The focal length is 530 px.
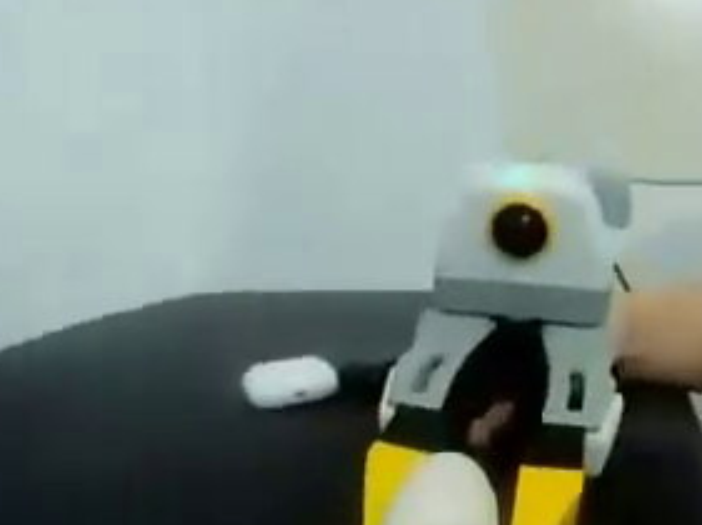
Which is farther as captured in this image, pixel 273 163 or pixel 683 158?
pixel 273 163

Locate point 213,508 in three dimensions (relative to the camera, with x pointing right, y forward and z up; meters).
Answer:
(-0.061, 0.199, -0.100)

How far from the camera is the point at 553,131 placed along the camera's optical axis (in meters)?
0.645

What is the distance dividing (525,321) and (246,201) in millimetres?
678

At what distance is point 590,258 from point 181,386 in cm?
29.4

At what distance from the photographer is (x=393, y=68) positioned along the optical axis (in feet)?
2.369

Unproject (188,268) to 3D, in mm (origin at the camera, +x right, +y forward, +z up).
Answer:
(-268, 845, -7)

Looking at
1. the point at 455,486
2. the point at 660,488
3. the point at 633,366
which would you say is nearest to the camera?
the point at 455,486

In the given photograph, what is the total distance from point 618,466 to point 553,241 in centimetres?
10.5

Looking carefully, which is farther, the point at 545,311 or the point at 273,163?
the point at 273,163

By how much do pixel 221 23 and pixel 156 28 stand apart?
0.400ft

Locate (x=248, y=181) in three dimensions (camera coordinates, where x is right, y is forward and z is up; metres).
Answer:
(-0.166, 0.833, 0.130)

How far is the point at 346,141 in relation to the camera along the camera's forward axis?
2.492ft

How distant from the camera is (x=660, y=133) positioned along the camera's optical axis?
1.927 ft

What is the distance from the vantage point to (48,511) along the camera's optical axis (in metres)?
0.194

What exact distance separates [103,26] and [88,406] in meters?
0.577

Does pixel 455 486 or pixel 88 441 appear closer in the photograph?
pixel 455 486

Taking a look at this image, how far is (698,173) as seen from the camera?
0.571 meters

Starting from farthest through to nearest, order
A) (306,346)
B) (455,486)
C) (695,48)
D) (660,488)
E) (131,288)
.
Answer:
(131,288) → (695,48) → (306,346) → (660,488) → (455,486)

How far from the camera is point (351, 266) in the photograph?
77.5cm

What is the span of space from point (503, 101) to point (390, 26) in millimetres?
202

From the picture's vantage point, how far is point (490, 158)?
681 mm

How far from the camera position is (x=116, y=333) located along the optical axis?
0.569 meters
